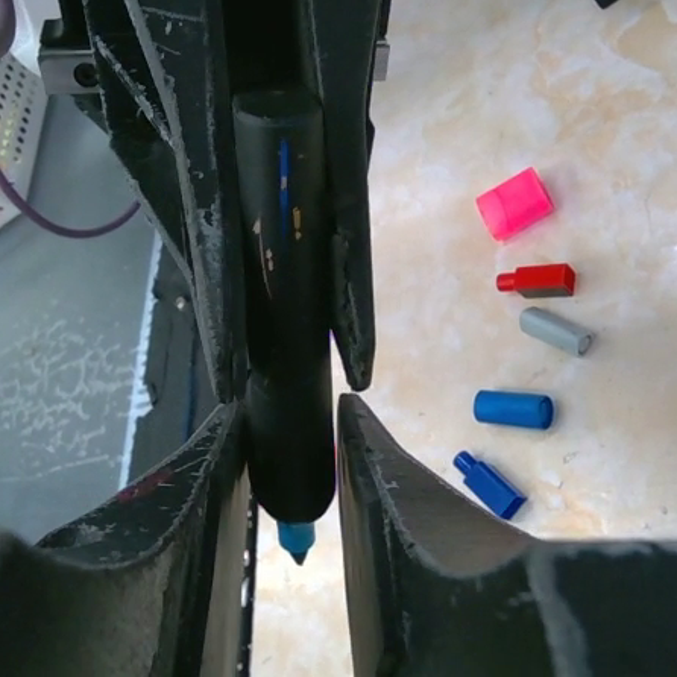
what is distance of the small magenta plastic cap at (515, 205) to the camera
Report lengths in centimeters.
31.4
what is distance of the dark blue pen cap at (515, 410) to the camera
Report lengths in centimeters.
27.8
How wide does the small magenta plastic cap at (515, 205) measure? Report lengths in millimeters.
32
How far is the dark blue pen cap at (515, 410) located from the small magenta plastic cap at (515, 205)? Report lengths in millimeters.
100
